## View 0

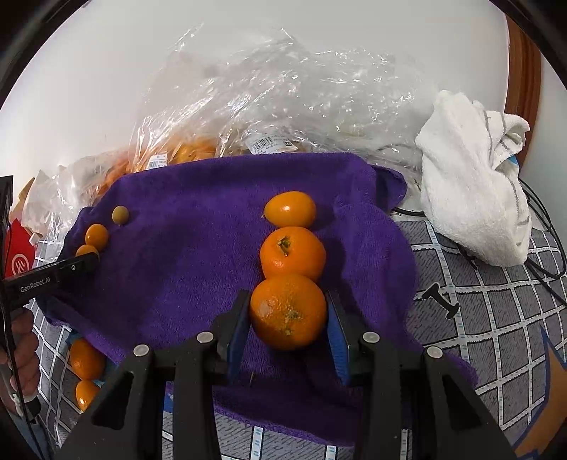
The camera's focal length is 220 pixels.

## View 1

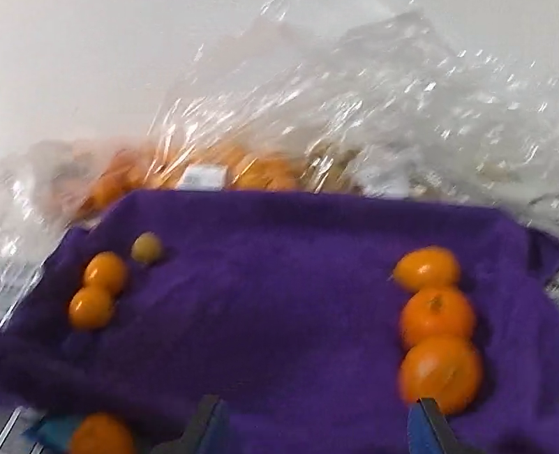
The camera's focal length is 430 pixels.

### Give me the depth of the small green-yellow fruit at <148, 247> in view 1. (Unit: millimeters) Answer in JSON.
{"result_mm": 341}

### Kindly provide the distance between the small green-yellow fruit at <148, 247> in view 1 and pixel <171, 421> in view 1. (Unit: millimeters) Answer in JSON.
{"result_mm": 178}

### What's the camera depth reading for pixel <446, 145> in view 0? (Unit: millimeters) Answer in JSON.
{"result_mm": 146}

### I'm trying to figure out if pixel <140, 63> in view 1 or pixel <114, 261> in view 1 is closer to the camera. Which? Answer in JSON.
{"result": "pixel <114, 261> in view 1"}

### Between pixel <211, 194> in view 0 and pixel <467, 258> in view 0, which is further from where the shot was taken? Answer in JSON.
{"result": "pixel <211, 194> in view 0"}

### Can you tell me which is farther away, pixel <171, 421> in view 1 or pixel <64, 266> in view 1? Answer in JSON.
{"result": "pixel <64, 266> in view 1"}

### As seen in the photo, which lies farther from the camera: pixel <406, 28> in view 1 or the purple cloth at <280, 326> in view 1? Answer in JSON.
{"result": "pixel <406, 28> in view 1"}

